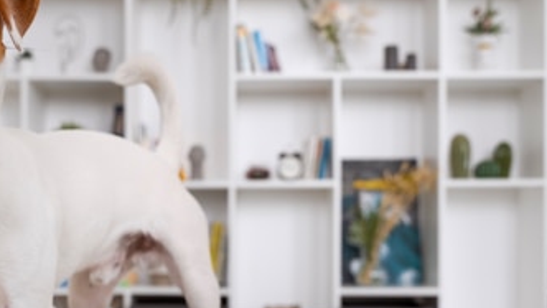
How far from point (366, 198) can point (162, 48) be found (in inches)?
43.7

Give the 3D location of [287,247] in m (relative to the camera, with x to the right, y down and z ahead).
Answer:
(0.06, 0.42, 3.61)

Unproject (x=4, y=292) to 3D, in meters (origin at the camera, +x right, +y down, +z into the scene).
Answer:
(-0.32, 0.17, 0.96)

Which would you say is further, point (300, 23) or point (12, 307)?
point (300, 23)

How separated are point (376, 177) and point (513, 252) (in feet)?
2.30

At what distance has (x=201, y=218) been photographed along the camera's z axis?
1.36 m

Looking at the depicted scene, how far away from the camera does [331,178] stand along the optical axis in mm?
3380

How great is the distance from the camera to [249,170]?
11.4ft

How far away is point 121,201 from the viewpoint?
121cm

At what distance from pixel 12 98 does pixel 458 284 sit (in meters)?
2.13

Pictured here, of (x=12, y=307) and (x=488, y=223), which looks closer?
(x=12, y=307)

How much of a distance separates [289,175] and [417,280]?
716 millimetres

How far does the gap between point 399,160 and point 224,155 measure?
77 centimetres

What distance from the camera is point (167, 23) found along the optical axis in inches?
141

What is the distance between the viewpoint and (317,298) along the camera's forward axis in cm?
361

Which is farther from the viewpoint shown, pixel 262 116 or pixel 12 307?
pixel 262 116

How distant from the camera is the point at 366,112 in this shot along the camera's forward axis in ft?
12.0

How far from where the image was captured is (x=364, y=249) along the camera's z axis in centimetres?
338

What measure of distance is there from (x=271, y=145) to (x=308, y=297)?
0.69 metres

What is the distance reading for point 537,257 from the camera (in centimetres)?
339

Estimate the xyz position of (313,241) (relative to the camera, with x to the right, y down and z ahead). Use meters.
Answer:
(0.18, 0.39, 3.61)
